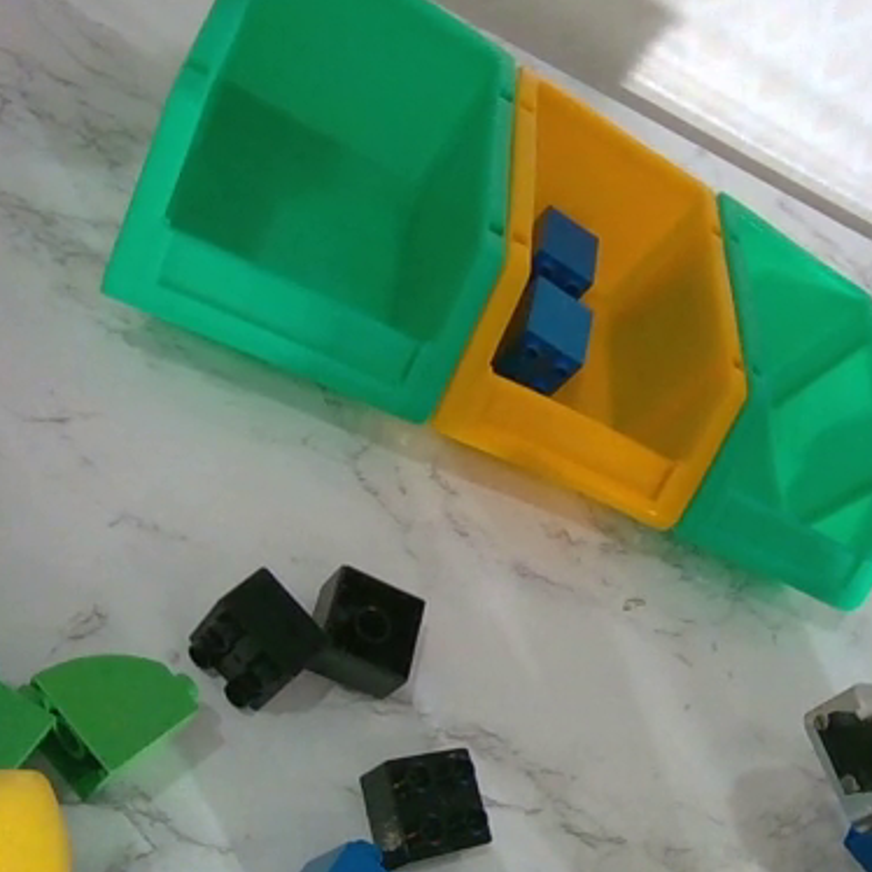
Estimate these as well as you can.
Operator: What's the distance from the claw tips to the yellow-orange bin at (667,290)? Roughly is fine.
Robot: 390 millimeters
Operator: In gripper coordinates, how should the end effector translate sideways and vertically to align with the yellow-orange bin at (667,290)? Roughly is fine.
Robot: right 68 millimeters, down 40 millimeters
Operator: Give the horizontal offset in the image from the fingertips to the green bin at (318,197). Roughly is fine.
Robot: left 94 millimeters
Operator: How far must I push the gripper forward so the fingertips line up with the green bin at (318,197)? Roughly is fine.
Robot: 359 millimeters
